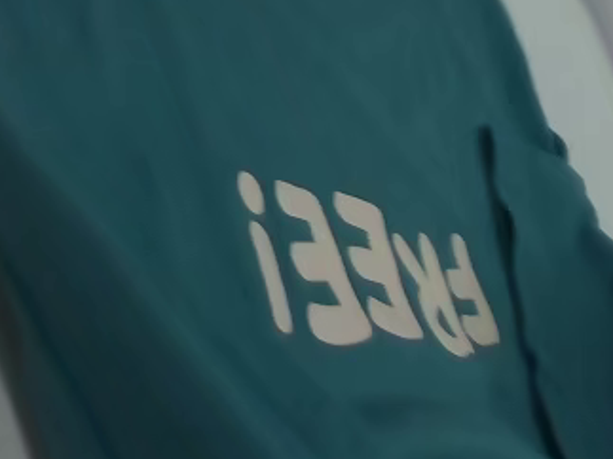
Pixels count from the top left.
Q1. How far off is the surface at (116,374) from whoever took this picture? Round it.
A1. From the viewpoint of this photo, the surface at (116,374) is 25 centimetres away.

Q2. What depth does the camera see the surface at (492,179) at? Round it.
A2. The photo places the surface at (492,179) at a depth of 54 centimetres.

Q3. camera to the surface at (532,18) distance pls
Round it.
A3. The camera is separated from the surface at (532,18) by 76 centimetres.

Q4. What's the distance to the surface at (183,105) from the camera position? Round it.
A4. Looking through the camera, the surface at (183,105) is about 33 centimetres away.

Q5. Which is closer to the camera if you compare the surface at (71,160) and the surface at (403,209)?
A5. Between the surface at (71,160) and the surface at (403,209), the lens is nearest to the surface at (71,160).

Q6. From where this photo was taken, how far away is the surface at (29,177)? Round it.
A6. Seen from the camera, the surface at (29,177) lies at a depth of 25 centimetres.

